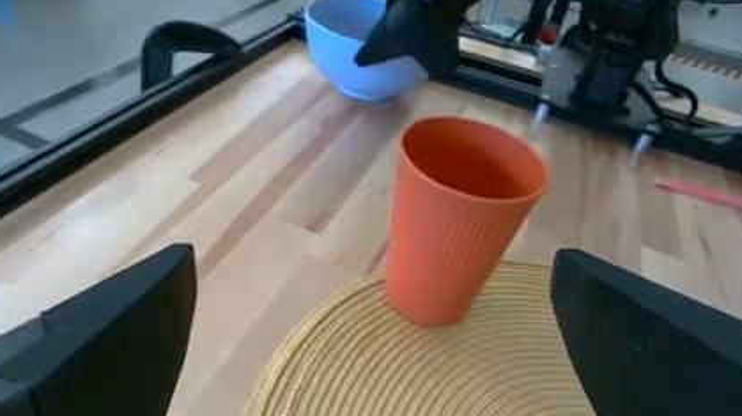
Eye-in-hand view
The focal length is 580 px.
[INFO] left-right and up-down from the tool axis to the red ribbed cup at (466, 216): 5.8 cm right, 6.3 cm down
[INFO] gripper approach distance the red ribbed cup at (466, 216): 17.5 cm
